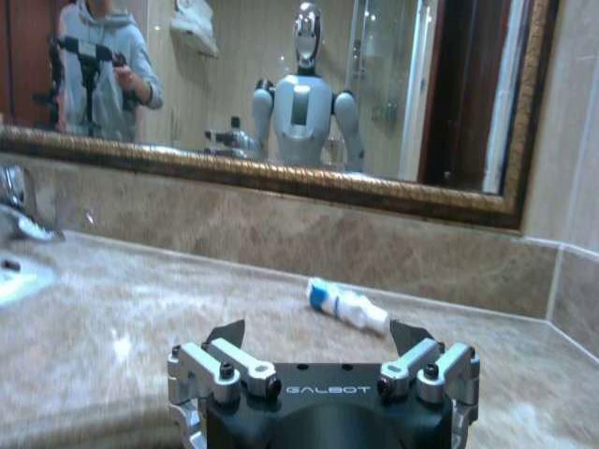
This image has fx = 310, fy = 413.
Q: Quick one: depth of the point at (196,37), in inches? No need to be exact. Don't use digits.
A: ninety-six inches
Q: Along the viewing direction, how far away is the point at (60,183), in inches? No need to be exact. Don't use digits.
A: twenty-nine inches
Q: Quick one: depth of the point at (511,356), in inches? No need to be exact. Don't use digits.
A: nineteen inches
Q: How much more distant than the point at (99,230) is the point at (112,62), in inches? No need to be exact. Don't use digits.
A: twenty-nine inches
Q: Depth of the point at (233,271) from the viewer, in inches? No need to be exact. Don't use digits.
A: twenty-five inches
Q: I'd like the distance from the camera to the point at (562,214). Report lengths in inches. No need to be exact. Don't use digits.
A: twenty-four inches
